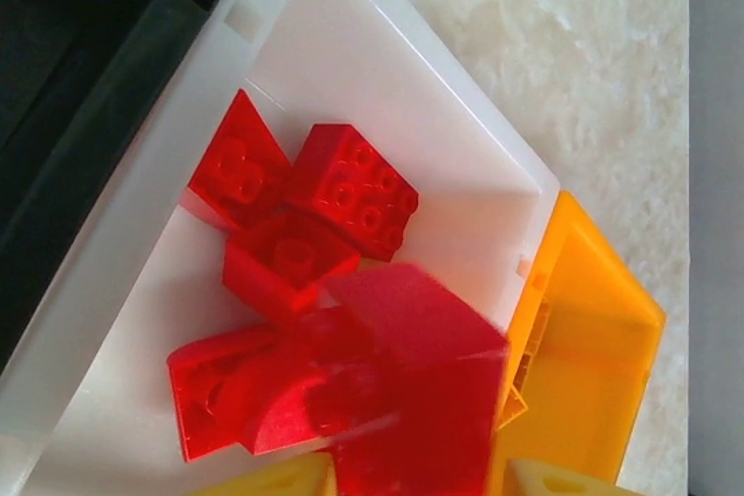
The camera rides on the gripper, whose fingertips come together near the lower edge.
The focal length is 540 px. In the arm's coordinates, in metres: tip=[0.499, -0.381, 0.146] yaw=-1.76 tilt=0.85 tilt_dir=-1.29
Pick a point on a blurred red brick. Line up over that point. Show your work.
Blurred red brick: pixel (420, 404)
Going straight down, the gripper lands at: (421, 482)
Error right in the picture ≈ -0.012 m
Error up in the picture ≈ 0.020 m
Picture right, in the arm's axes = (cos(yaw), sin(yaw)) = (cos(-1.76), sin(-1.76)) = (-0.188, -0.982)
Picture up, in the arm's axes = (-sin(yaw), cos(yaw)) = (0.982, -0.188)
Move = error right * picture right + error up * picture up = -0.012 * (-0.188, -0.982) + 0.020 * (0.982, -0.188) = (0.022, 0.008) m
New position = tip + move = (0.499, -0.381) + (0.022, 0.008) = (0.521, -0.373) m
Length of the move = sqrt(0.022^2 + 0.008^2) = 0.023 m
Lined up before the move (within 0.02 m)? 0.023 >= 0.02, so no
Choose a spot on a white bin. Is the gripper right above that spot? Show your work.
White bin: pixel (399, 74)
Going straight down, the gripper lands at: (421, 482)
Error right in the picture ≈ 0.040 m (as if seen from straight overhead; perspective puts the point's pixel left of the landing spot)
Error up in the picture ≈ 0.085 m
Picture right, in the arm's axes = (cos(yaw), sin(yaw)) = (cos(-1.76), sin(-1.76)) = (-0.188, -0.982)
Picture up, in the arm's axes = (-sin(yaw), cos(yaw)) = (0.982, -0.188)
Move = error right * picture right + error up * picture up = 0.040 * (-0.188, -0.982) + 0.085 * (0.982, -0.188) = (0.076, -0.055) m
New position = tip + move = (0.499, -0.381) + (0.076, -0.055) = (0.575, -0.436) m
Length of the move = sqrt(0.076^2 + (-0.055)^2) = 0.094 m
Lined up (within 0.02 m)? 0.094 >= 0.02, so no
